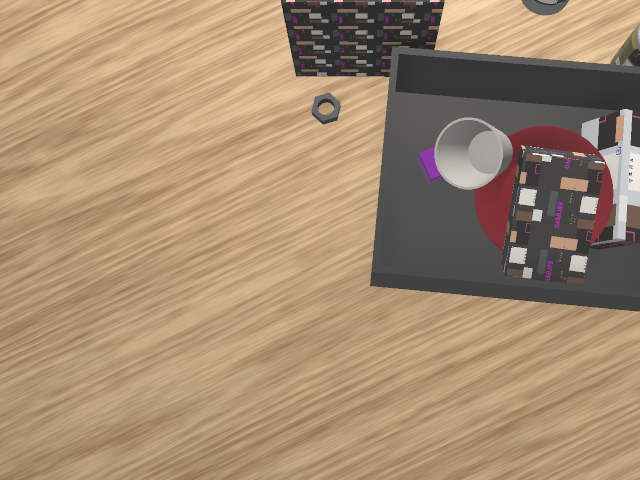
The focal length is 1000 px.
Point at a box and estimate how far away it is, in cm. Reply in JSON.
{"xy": [552, 215], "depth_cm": 127.5}
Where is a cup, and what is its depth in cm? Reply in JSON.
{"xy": [471, 153], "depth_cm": 134.9}
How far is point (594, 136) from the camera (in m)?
1.41
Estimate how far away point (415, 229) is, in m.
1.45
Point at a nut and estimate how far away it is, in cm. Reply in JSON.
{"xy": [322, 100], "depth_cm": 147.2}
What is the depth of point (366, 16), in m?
1.25
